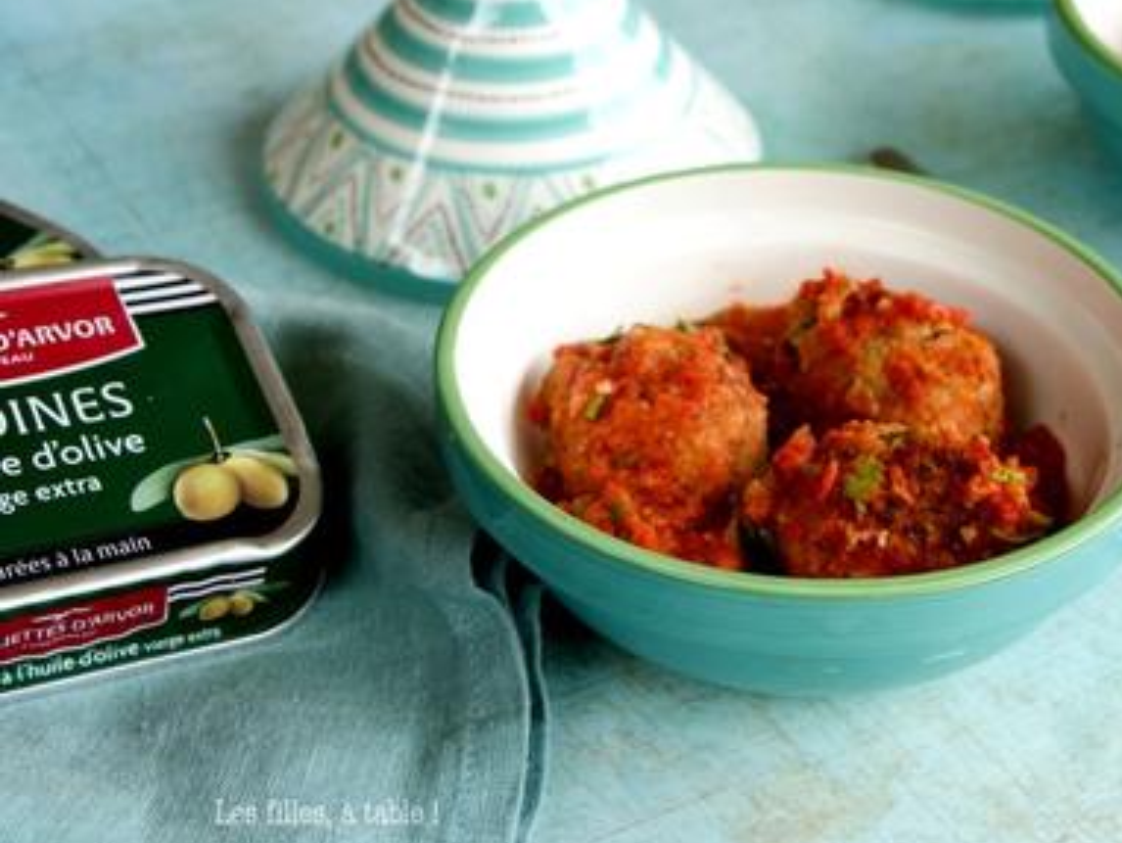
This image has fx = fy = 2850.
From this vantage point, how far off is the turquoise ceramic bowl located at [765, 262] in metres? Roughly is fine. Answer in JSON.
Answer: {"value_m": 0.60}
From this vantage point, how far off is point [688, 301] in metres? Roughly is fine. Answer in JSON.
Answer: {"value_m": 0.60}
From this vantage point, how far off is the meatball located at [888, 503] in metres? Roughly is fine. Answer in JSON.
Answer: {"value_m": 0.52}
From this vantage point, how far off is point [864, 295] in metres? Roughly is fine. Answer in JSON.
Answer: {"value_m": 0.57}
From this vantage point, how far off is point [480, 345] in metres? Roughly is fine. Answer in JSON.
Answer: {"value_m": 0.56}
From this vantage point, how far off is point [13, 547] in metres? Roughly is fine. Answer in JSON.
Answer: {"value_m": 0.51}
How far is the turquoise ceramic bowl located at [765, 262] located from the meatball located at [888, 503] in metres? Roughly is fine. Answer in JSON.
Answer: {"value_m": 0.09}
